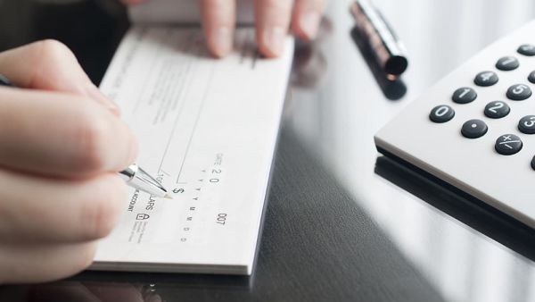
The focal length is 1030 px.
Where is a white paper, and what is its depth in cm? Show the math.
Position in the image: (194, 150)
Edge pixels: (184, 272), (200, 30)
Size in pixels = sqrt((200 - 184)**2 + (272 - 30)**2) = 243 px
True size ~ 10.5 cm
Distance from the camera = focal length * true size / size in pixels = 1030 * 10.5 / 243 = 44.5 cm
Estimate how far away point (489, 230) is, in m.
0.399
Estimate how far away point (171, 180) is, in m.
0.427
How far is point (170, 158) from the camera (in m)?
0.440
